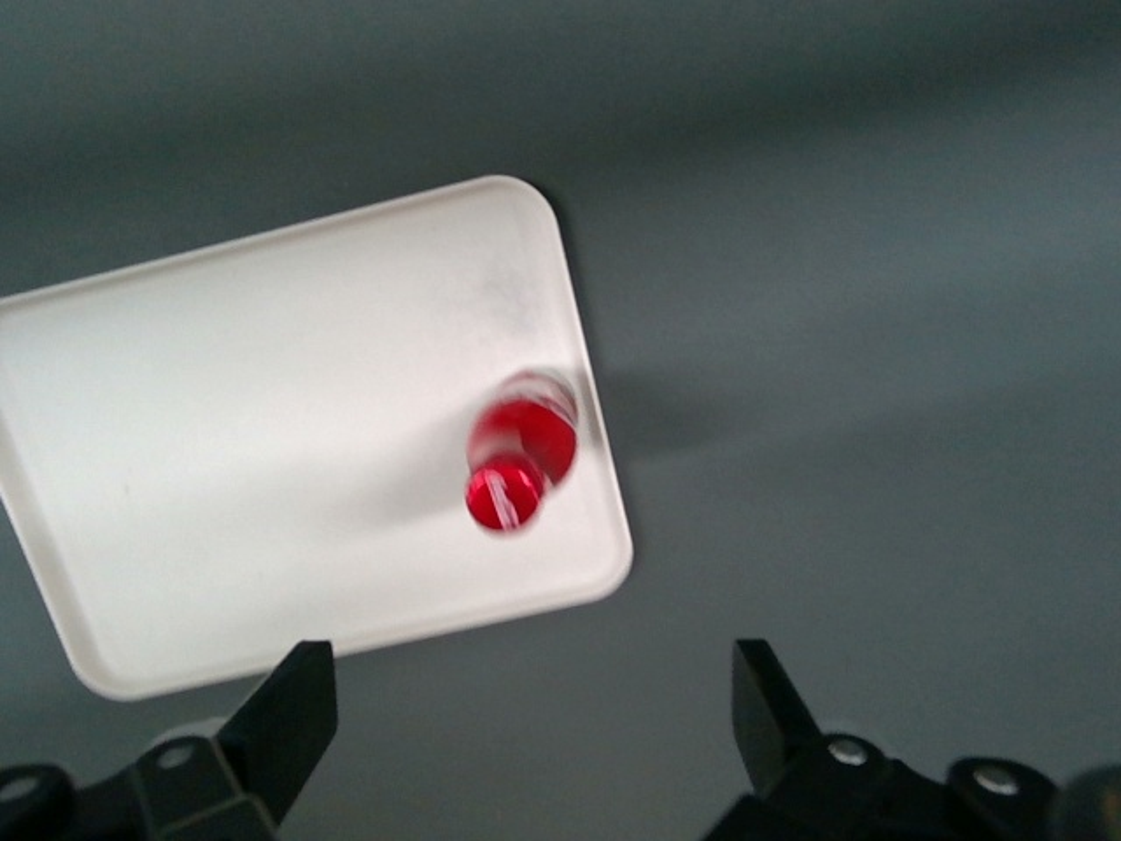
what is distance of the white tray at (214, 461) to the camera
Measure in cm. The white tray at (214, 461) sits about 42.1 cm away.
